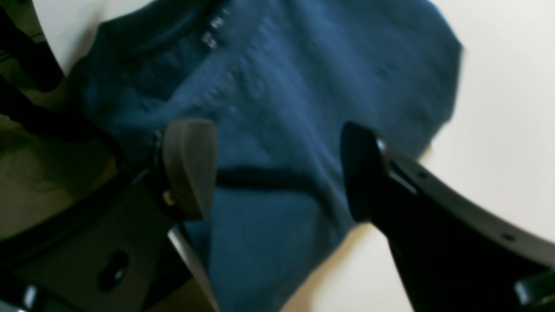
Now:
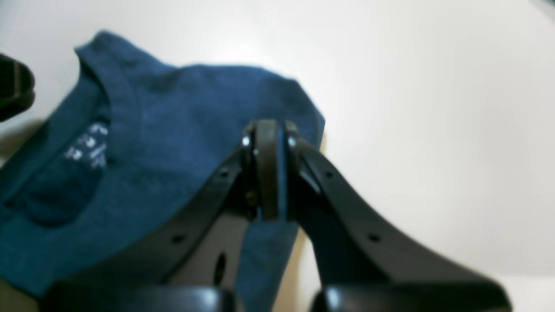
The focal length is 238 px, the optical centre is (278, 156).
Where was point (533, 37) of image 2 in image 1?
out of view
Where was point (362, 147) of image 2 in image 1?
[482, 153]
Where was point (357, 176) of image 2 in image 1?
[470, 182]
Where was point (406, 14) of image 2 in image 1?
out of view
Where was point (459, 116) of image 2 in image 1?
out of view
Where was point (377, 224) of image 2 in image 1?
on the gripper
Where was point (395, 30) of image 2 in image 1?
[545, 27]
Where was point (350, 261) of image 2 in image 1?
on the gripper
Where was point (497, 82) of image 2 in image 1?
out of view
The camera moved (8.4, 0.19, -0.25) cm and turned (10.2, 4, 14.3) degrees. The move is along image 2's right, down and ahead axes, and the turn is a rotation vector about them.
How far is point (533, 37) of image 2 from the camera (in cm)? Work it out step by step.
In image 1: out of view, so can't triangulate
Depth by eye ≈ 29.4 cm
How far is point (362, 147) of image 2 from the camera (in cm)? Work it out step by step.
In image 1: (482, 153)
Lens distortion: small
With the camera's turn undone = (482, 153) rotated by (-10.2, -4, -14.3) degrees = (453, 149)
Disparity in x = 453 - 362 = 91 px
Pixels from centre = 453 - 278 = 175 px
Depth = (focal length · move right - pixels from centre · move ahead) / disparity = (238 · 8.4 - 175 · (-0.25)) / 91 = (1999.2 - (-43.75)) / 91 = 2042.95 / 91 = 22.4 cm
